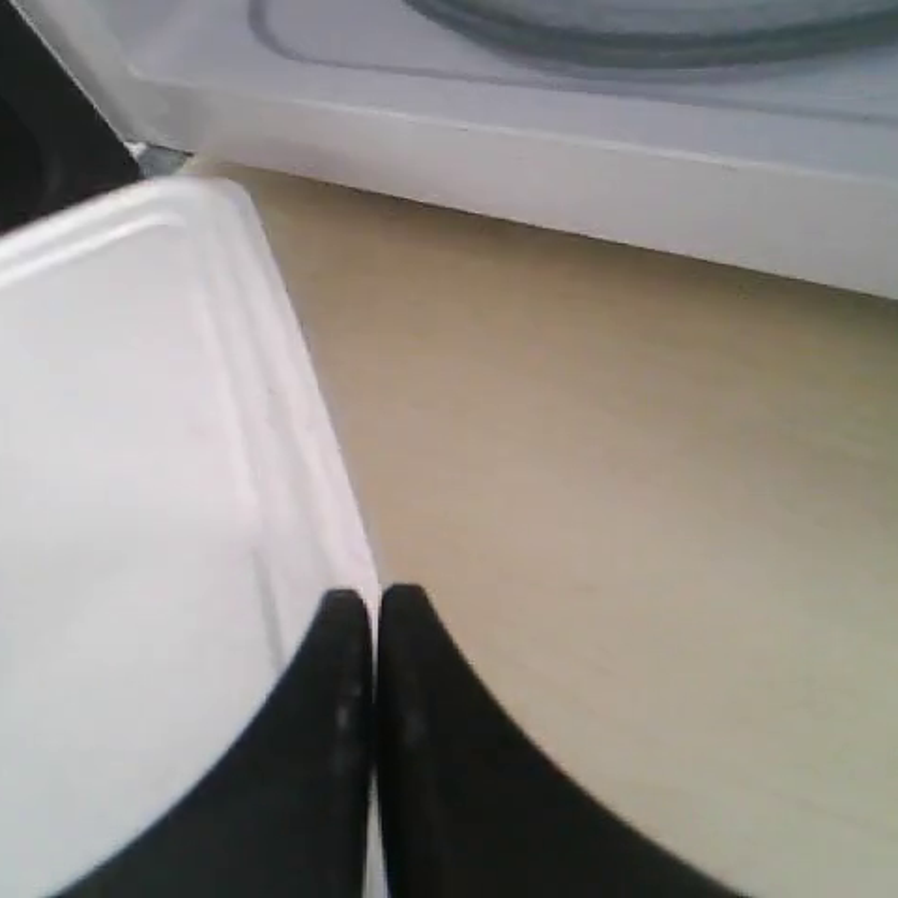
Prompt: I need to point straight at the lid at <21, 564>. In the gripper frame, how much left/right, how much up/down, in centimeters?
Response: It's 8.3 cm left and 4.1 cm down.

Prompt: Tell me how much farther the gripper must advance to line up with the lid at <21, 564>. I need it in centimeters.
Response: 9.6 cm from the fingertips.

